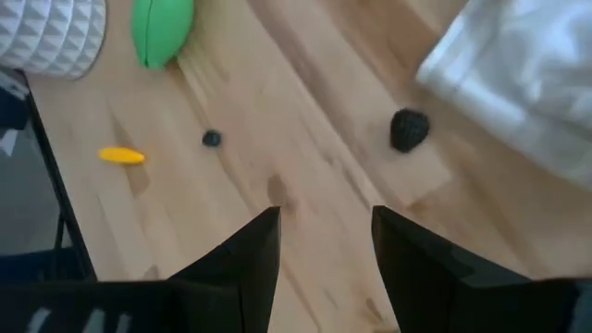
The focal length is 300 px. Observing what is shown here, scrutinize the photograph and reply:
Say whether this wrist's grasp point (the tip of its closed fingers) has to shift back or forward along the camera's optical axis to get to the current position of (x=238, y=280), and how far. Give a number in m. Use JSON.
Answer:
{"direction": "back", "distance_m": 0.051}

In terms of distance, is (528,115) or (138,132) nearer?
(528,115)

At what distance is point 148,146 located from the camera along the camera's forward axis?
11.78 inches

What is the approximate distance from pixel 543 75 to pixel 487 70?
0.027m

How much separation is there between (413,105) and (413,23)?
0.054 meters

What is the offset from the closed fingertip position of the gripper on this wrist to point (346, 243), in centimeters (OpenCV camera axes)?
(2.0, 3.4, 9.8)

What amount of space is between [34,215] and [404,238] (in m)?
2.719

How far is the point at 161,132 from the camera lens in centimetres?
29.2

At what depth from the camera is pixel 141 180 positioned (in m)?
0.302

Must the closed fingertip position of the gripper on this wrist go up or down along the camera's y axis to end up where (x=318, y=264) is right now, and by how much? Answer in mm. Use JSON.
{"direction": "down", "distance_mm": 51}

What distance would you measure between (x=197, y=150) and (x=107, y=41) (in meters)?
0.188

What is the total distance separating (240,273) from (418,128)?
0.476 ft

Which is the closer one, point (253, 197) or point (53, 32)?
point (253, 197)

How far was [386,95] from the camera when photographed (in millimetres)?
198

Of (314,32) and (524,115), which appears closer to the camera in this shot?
(524,115)

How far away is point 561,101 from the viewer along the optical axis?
0.145 m

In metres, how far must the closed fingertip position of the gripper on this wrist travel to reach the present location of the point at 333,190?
0.103

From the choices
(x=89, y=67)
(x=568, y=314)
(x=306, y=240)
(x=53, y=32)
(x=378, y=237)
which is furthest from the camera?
(x=89, y=67)

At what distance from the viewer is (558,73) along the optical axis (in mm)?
146

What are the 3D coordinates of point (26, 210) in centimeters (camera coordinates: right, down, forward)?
(-193.2, 30.5, 207.8)

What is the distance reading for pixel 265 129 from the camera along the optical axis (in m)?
0.239

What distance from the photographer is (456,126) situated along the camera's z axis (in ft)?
0.589

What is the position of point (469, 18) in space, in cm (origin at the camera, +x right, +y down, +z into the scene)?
(9.8, -8.7, 17.4)

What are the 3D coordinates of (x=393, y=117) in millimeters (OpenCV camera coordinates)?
(56, -30, 182)

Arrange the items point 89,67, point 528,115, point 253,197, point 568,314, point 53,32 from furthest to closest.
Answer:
1. point 89,67
2. point 53,32
3. point 253,197
4. point 528,115
5. point 568,314

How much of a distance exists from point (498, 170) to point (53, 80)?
1.620ft

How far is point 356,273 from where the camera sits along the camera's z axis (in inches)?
8.03
